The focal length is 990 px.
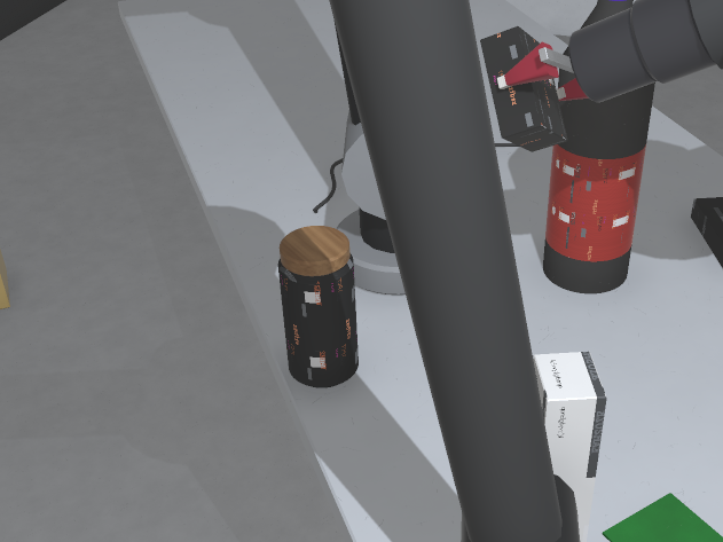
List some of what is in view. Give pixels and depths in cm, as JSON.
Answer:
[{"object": "bottle", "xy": [597, 173], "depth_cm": 92.4}, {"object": "jar", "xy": [319, 306], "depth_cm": 84.0}]

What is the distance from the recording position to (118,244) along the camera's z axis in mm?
2476

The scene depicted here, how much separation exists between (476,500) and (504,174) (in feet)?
2.343

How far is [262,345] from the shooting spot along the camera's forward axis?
0.987m

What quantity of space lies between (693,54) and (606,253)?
1.042ft

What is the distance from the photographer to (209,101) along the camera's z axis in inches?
55.50

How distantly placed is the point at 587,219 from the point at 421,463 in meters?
0.301

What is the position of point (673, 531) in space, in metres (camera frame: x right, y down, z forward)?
(0.237, 0.198, 0.748)

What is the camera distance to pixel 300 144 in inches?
50.84

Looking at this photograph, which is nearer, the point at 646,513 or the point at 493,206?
the point at 493,206

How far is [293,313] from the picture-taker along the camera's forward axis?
2.799ft

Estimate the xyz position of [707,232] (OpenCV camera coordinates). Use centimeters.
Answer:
(37.5, -4.2, 106.5)

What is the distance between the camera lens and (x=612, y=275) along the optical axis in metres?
0.995

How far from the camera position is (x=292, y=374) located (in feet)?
2.963

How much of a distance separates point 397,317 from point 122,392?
1.180m

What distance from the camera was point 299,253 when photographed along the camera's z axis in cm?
83.0
